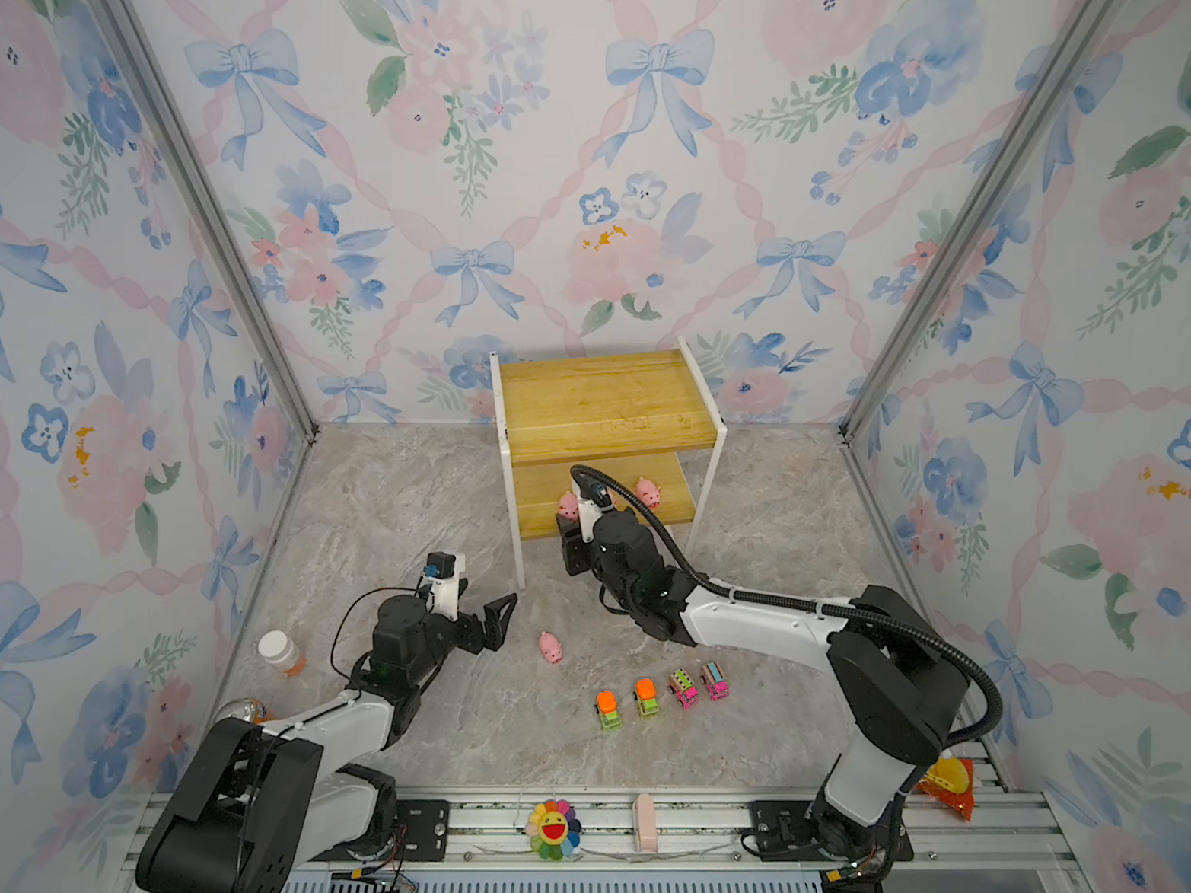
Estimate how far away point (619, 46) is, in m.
0.747
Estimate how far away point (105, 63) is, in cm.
70.1
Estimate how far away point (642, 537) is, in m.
0.656
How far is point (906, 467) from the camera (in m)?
1.081
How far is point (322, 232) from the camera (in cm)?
92.9
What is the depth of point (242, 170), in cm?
85.8
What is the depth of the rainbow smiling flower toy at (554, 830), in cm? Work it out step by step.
Actual size ≈ 6.9 cm
Endpoints: (535, 849), (574, 810)
Size in the image = √((574 − 535)² + (849 − 810)²) = 55 px
Focal length ≈ 570 px
Distance from the camera = focal length × actual size ÷ size in the image = 570 × 6.9 ÷ 55 = 71.5 cm
